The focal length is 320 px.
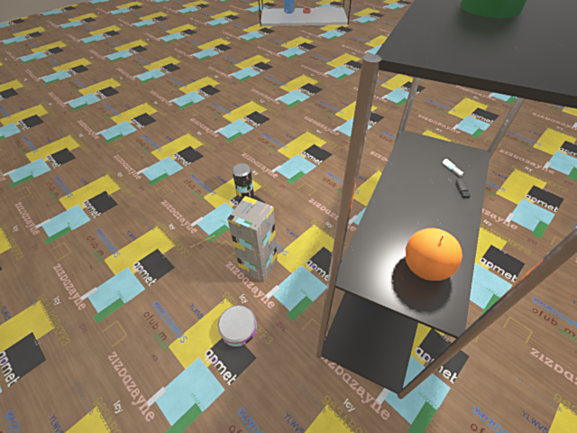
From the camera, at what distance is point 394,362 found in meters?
0.681

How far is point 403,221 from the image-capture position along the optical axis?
0.527m

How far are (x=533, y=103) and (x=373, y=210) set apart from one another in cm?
127.8

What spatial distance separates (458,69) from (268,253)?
0.612 meters

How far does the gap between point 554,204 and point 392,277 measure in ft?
2.769

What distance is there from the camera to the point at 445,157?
2.070 ft

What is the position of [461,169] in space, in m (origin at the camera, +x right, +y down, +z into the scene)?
(0.328, -0.090, 0.608)

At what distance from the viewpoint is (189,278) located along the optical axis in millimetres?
827

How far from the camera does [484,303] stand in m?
0.770

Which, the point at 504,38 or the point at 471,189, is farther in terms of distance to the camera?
the point at 471,189

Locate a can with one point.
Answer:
(242, 181)

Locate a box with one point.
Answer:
[253,237]

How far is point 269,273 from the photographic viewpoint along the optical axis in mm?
830

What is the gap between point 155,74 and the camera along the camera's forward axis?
156.0cm

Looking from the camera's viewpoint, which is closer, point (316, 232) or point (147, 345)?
point (147, 345)

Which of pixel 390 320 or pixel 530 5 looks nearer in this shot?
pixel 530 5

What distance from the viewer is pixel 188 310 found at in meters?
0.769

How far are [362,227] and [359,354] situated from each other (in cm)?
33.0

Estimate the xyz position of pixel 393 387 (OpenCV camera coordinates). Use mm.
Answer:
(213, 347, 649)
